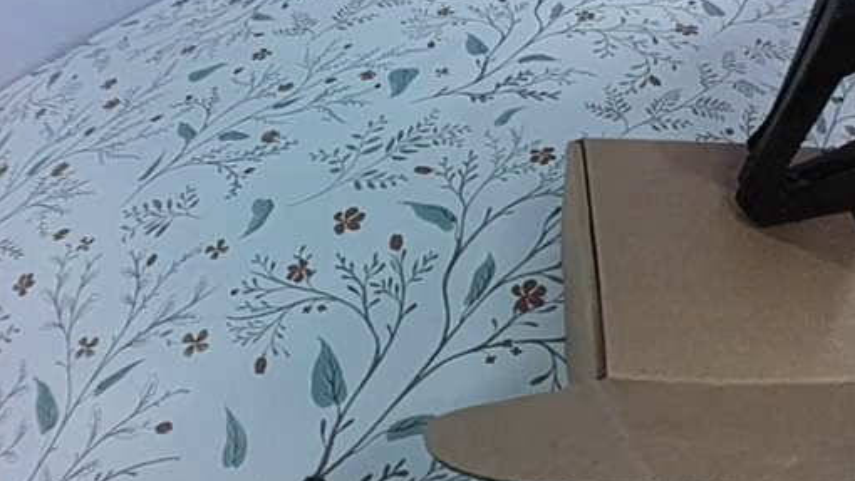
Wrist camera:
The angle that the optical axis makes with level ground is 49°.
